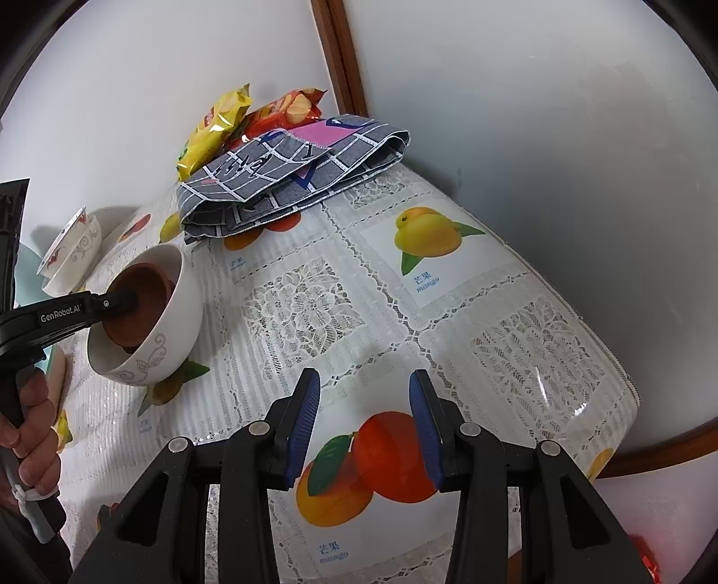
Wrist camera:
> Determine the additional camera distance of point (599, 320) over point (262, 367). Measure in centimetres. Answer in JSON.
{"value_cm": 7.9}
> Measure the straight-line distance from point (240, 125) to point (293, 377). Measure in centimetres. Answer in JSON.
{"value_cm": 43.4}
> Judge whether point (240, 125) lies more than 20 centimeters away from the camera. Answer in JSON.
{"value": true}
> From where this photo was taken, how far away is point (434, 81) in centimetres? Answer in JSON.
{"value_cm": 29.5}
